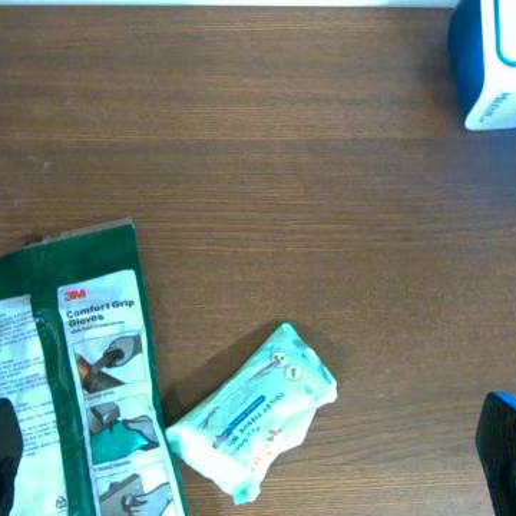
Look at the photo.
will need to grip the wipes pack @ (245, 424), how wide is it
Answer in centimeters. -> 6.2 centimetres.
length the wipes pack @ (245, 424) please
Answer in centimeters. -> 11.5 centimetres.
